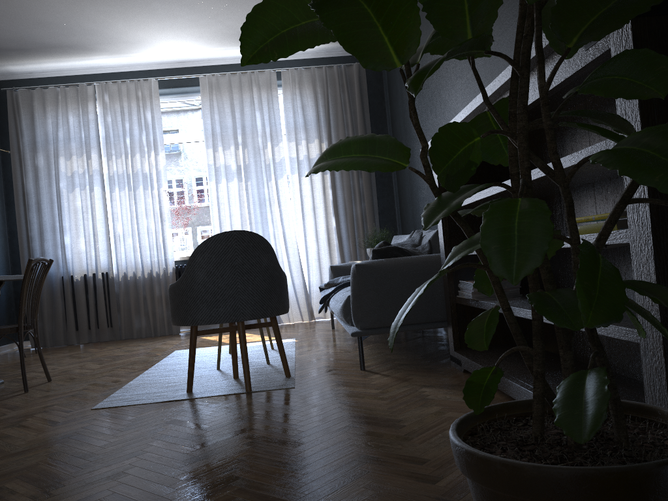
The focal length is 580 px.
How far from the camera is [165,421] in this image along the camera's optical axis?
2.46 metres

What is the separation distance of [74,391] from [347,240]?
3582mm

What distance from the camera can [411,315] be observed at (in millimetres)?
3133

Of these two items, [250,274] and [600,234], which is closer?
[600,234]

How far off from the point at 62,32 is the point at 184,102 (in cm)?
153

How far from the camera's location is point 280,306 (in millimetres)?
3059

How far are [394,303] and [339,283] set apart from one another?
169 centimetres

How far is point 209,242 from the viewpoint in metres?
2.84

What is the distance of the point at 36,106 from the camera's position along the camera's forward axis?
6219mm

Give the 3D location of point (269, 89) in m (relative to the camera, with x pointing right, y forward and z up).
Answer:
(-0.70, 6.30, 1.86)

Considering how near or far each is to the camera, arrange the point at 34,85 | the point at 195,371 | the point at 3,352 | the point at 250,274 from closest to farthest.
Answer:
the point at 250,274
the point at 195,371
the point at 3,352
the point at 34,85

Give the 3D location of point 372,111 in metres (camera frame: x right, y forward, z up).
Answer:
(0.44, 6.60, 1.69)

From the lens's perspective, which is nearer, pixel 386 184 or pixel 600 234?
pixel 600 234

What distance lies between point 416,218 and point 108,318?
136 inches

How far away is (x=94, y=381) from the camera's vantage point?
3.65 m

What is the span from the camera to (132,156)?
6.20 metres

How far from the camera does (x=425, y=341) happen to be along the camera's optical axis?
4027 millimetres

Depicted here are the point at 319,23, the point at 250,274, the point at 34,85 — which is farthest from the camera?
the point at 34,85

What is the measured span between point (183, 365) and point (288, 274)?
2.49 metres

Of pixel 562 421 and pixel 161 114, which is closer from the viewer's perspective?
pixel 562 421

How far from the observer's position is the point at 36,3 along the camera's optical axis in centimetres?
483

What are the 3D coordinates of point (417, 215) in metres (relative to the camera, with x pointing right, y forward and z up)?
(0.80, 5.54, 0.42)

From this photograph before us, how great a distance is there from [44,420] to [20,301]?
3.73ft
